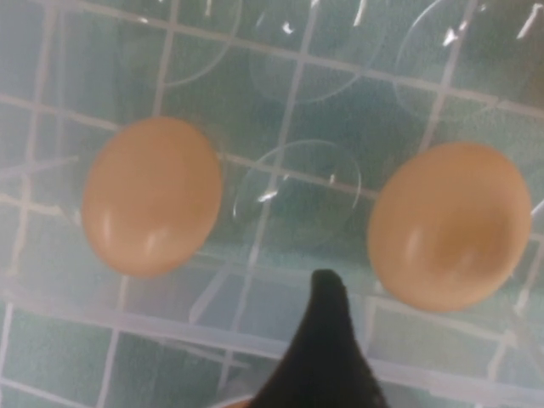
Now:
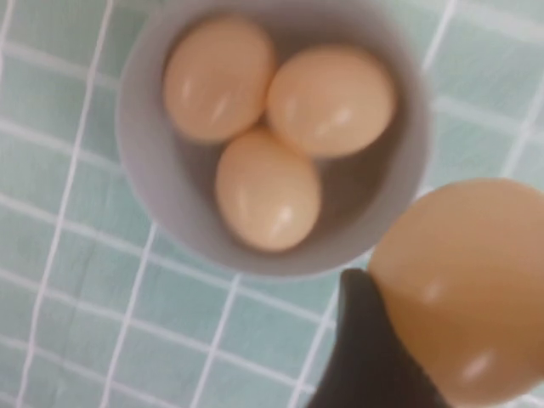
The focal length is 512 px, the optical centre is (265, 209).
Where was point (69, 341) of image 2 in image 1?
out of view
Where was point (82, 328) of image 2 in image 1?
out of view
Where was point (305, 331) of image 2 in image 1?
out of view
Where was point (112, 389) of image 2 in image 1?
out of view
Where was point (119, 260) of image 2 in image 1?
out of view
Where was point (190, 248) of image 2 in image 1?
out of view
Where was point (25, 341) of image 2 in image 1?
out of view
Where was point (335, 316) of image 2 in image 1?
out of view
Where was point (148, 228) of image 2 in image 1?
out of view
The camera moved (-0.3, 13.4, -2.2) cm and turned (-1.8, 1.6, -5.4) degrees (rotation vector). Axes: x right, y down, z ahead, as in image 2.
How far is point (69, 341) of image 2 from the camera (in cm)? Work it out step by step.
Match in image 1: out of view, so can't triangulate
Estimated depth: about 28.8 cm
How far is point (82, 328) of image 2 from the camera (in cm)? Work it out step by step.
Match in image 1: out of view, so can't triangulate
Estimated depth: about 28.4 cm
